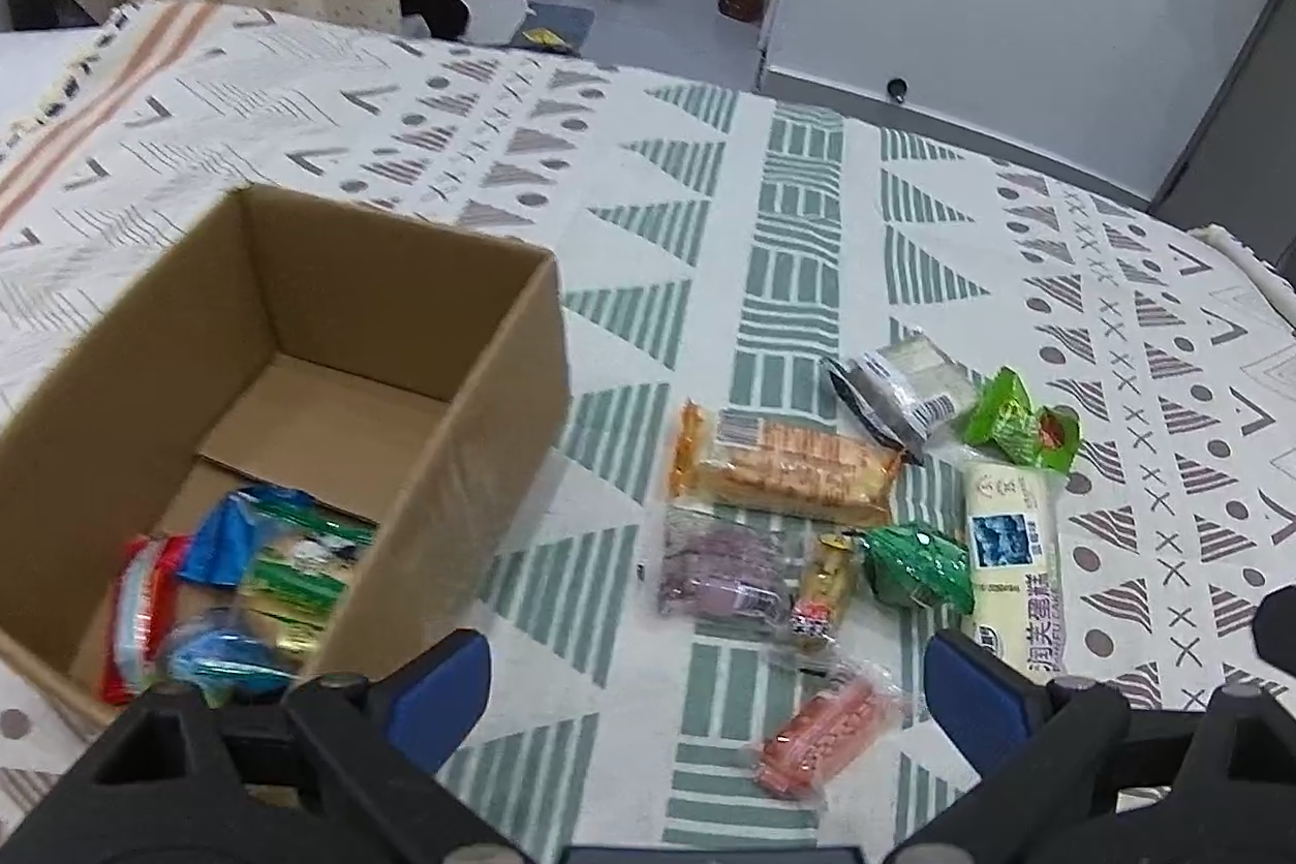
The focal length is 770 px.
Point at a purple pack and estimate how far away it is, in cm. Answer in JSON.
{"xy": [719, 578], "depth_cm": 28.9}
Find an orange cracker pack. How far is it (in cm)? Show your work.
Pixel: (780, 463)
Edge pixels: (675, 448), (893, 486)
Span in the image = sqrt((893 - 675)^2 + (486 - 448)^2) = 221 px
Physical span: about 9.7 cm
Distance from the camera = focal length * physical span / span in the image = 770 * 9.7 / 221 = 33.8 cm
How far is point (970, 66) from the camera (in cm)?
137.5
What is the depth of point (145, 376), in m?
0.241
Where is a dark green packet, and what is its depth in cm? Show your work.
Pixel: (915, 561)
Edge pixels: (912, 523), (919, 604)
Span in the image = sqrt((919 - 912)^2 + (604 - 523)^2) = 81 px
Physical span: about 3.2 cm
Distance from the camera = focal length * physical span / span in the image = 770 * 3.2 / 81 = 30.4 cm
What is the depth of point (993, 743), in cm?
10.5
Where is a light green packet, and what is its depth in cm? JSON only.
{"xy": [1018, 415], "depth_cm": 36.9}
